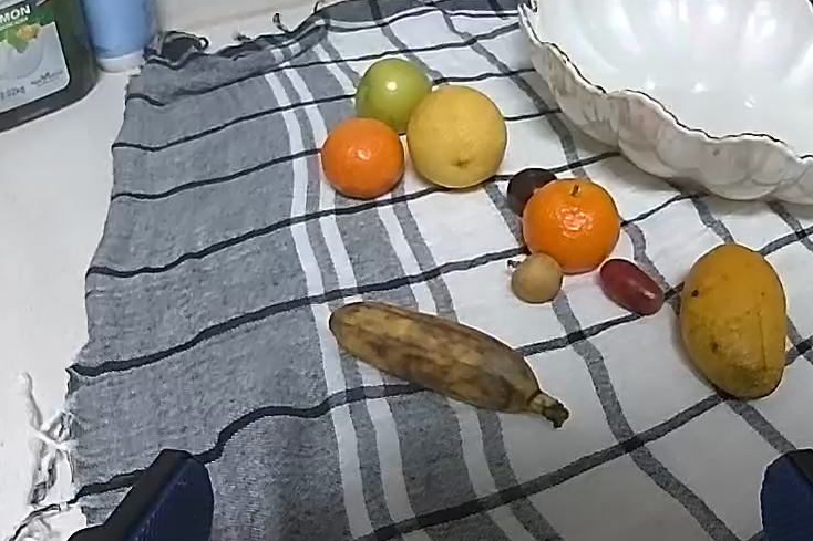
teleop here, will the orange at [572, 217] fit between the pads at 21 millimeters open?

No.

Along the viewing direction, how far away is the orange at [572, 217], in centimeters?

31.6 centimeters.

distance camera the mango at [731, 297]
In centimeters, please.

27.9 centimeters.

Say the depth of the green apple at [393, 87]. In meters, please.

0.392 meters.

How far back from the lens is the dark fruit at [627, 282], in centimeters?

31.2 centimeters.

